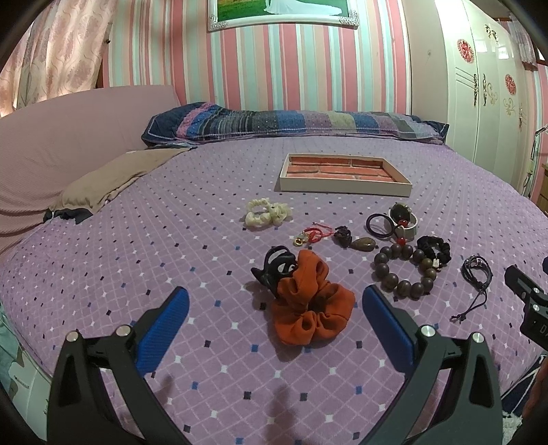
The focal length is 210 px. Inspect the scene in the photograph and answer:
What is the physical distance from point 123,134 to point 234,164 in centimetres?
89.4

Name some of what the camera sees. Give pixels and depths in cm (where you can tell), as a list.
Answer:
- black hair clip [272, 270]: 21.5 cm
- orange scrunchie [310, 308]: 20.1 cm
- bed [137, 274]: 25.8 cm
- wooden bead bracelet [406, 270]

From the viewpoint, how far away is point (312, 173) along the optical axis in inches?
23.13

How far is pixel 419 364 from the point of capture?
1.81 inches

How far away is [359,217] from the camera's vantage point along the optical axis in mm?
369

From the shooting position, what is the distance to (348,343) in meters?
0.179

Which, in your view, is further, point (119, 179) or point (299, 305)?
point (119, 179)

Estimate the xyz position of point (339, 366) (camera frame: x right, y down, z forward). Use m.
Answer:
(0.062, 0.135, 0.161)

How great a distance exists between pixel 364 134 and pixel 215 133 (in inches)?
36.59

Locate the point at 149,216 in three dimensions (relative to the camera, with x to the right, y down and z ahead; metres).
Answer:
(-0.280, -0.018, 0.414)

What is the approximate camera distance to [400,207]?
0.331 meters

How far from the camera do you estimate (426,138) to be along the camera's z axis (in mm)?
1121

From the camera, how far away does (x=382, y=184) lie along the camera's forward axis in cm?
43.9

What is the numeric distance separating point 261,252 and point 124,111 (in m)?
1.389

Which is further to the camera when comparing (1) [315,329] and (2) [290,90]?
(2) [290,90]

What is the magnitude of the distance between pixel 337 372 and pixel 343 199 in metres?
0.349

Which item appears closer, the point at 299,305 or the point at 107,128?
the point at 299,305

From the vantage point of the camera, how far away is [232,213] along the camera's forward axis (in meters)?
0.404
